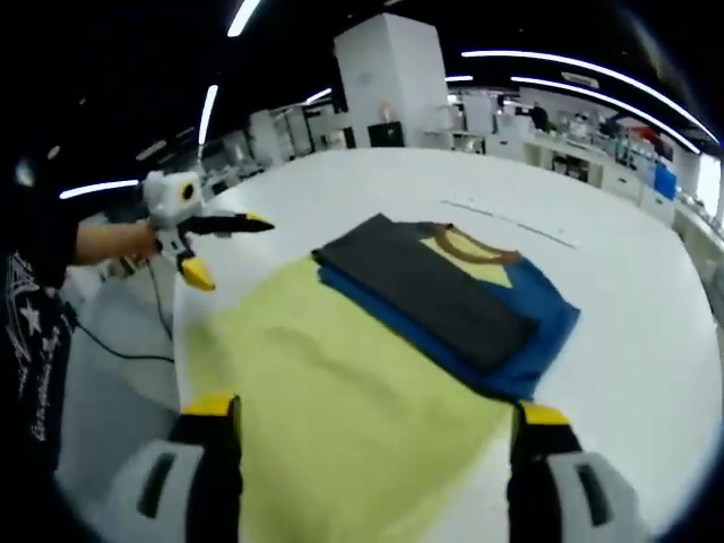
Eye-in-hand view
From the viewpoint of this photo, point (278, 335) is 0.252 m away.
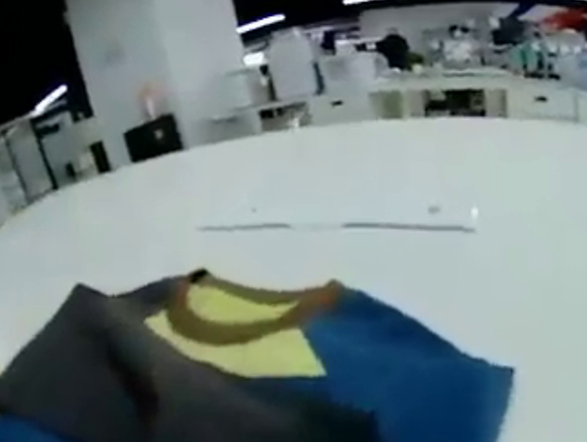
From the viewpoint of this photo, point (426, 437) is 0.125 m away.
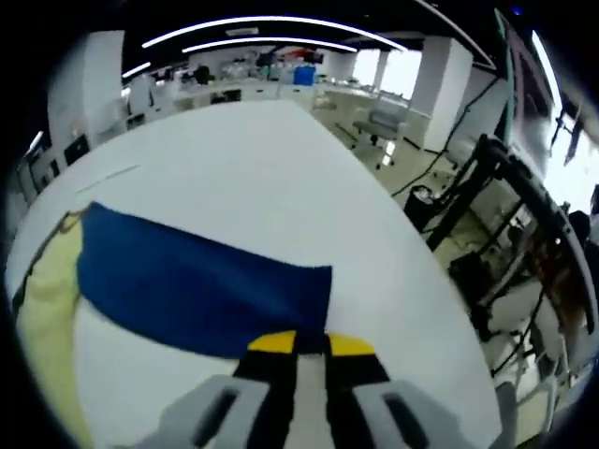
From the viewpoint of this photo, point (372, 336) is 0.135 m away.
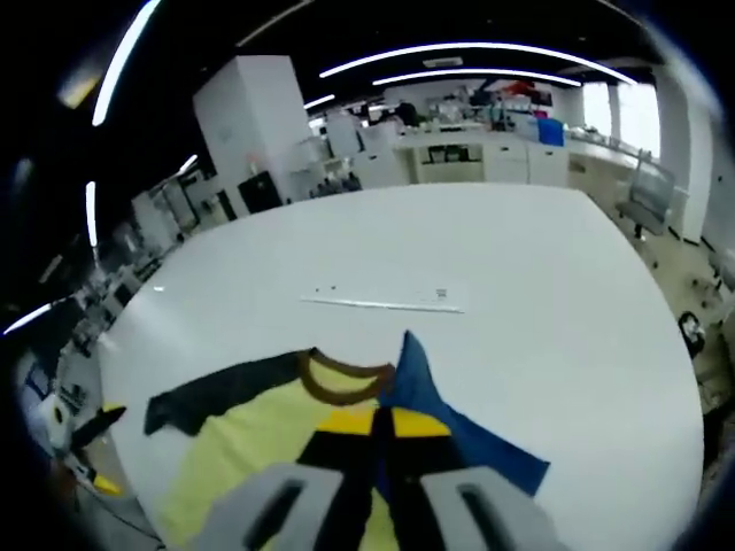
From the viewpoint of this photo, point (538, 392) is 0.219 m away.
